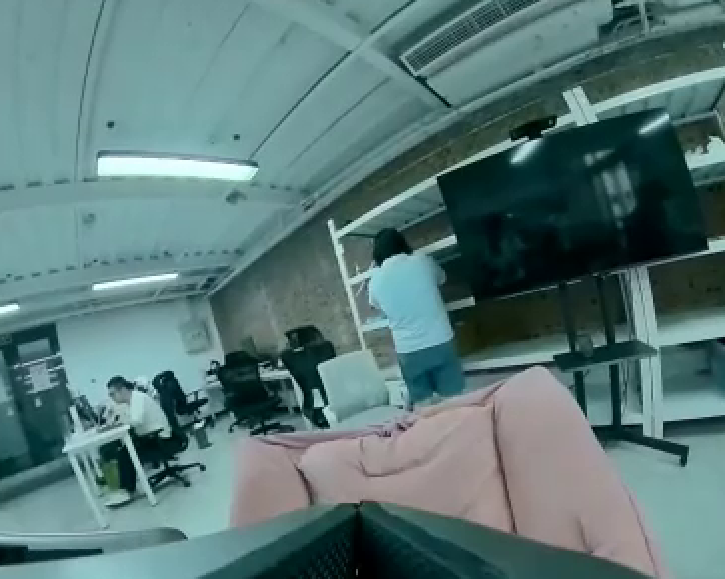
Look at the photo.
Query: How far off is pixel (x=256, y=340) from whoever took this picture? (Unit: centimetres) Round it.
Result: Depth: 496 centimetres.
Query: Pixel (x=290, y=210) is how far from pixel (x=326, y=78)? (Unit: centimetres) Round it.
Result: Roughly 224 centimetres.
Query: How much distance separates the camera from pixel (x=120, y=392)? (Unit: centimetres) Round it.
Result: Somewhere near 232 centimetres.
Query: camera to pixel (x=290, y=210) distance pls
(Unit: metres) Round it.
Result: Somewhere near 4.01 metres.
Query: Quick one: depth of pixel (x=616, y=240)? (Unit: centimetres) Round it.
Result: Around 121 centimetres.
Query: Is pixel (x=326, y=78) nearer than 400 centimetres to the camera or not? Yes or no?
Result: Yes
